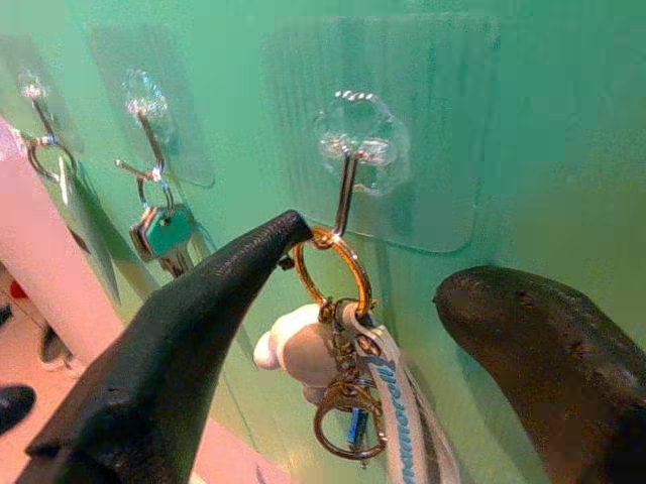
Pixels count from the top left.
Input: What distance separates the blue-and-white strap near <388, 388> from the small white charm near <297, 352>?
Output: About 1.1 in
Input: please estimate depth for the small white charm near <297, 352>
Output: About 4.9 in
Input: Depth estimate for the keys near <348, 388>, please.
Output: About 4.9 in
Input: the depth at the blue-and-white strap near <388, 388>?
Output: About 4.5 in
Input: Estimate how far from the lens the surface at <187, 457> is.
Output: About 2.7 in
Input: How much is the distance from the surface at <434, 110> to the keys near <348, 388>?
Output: About 3.4 in
